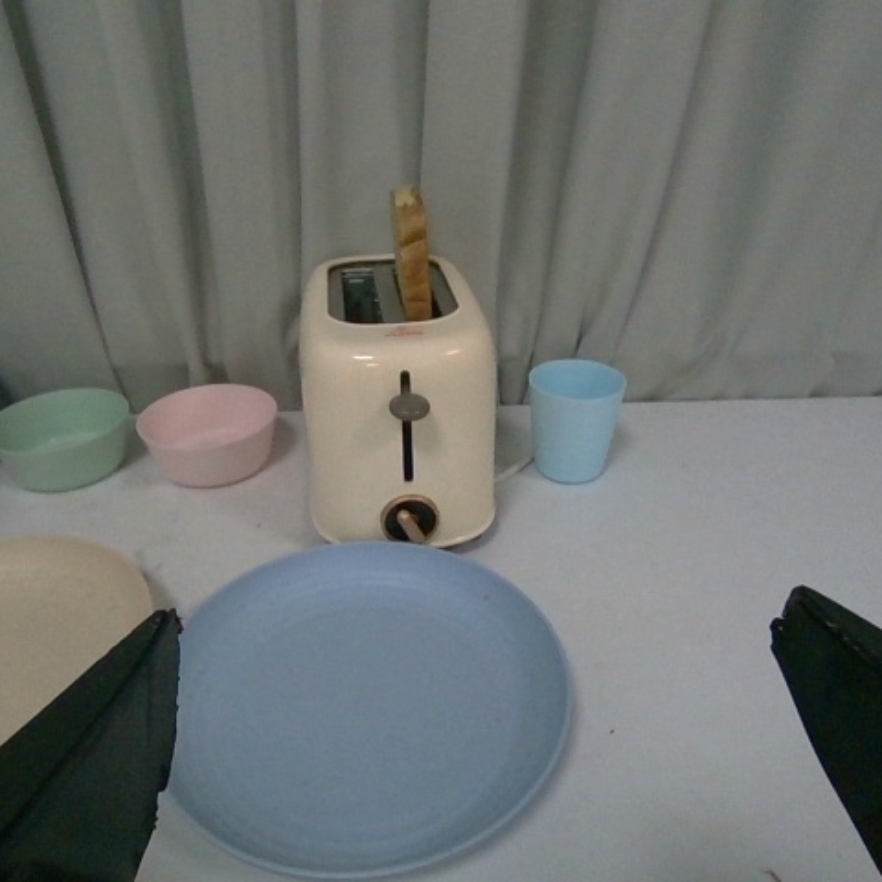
The blue cup at pixel (x=579, y=445): how long, in mm? No need to be exact. Format: JSON Answer: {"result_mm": 107}
Width of the blue cup at pixel (x=579, y=445) greater than 90 millimeters? Format: JSON Answer: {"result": false}
Not the length, the width: how wide is the pink bowl at pixel (x=208, y=454), in mm? No need to be exact. Format: JSON Answer: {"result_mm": 111}
how far is the pink bowl at pixel (x=208, y=454) from the green bowl at pixel (x=56, y=460) in real life
Report lengths in mm. No need to be exact. Format: JSON Answer: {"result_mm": 123}
